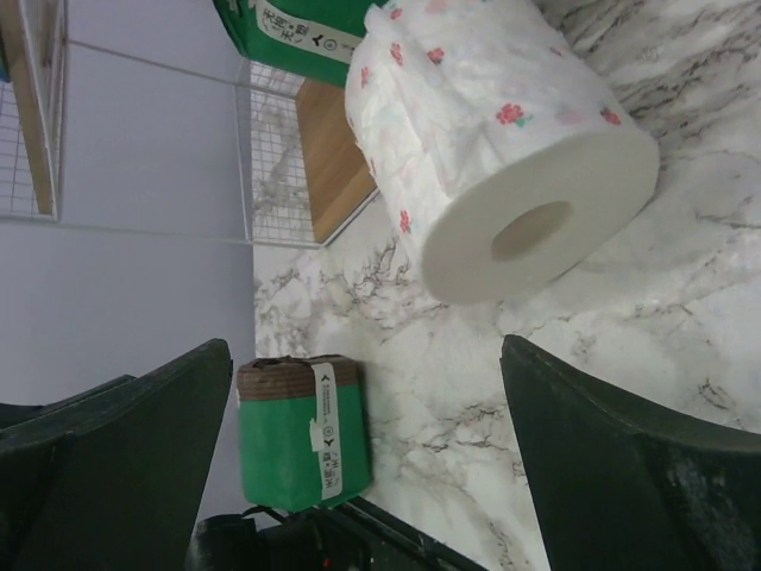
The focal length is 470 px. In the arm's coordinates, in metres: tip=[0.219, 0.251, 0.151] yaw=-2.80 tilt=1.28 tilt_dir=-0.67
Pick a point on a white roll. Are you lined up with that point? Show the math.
White roll: at (511, 163)
Where the gripper would land, going straight down: (630, 338)
Error right in the picture ≈ 0.021 m, ignoring height (the point only appears left of the landing spot because of the viewpoint)
Error up in the picture ≈ 0.063 m
Picture right, in the arm's axes = (cos(yaw), sin(yaw)) = (cos(-2.80), sin(-2.80)) = (-0.942, -0.335)
Picture up, in the arm's axes = (-sin(yaw), cos(yaw)) = (0.335, -0.942)
Move = error right · picture right + error up · picture up = 0.021 · (-0.942, -0.335) + 0.063 · (0.335, -0.942) = (0.001, -0.066) m
Goal = tip + move = (0.219, 0.251) + (0.001, -0.066) = (0.220, 0.185) m
Length of the move = √(0.001² + (-0.066)²) = 0.066 m
Lined up (within 0.02 m)? 0.066 ≥ 0.02, so no
